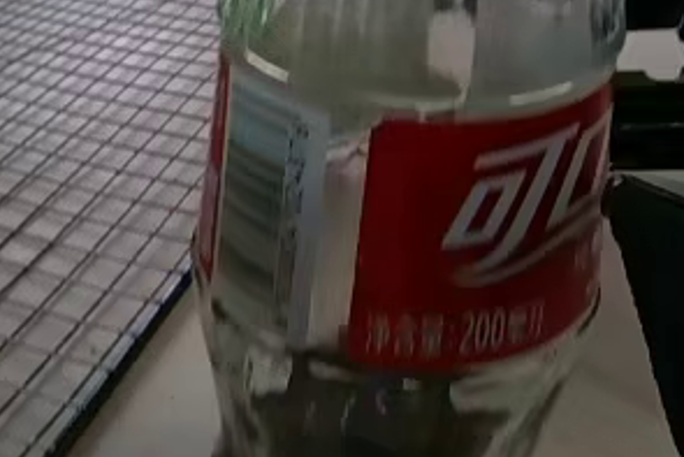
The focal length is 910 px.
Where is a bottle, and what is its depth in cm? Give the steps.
Position in the image: (399, 230)
Edge pixels: (214, 113), (607, 151)
Apparent size = √((607 - 214)² + (151 - 113)²) = 395 px
True size ≈ 4.9 cm
Depth = focal length × true size / apparent size = 910 × 4.9 / 395 = 11.3 cm
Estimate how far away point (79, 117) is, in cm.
30.6
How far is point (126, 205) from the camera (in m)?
0.260
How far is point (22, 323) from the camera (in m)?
0.216
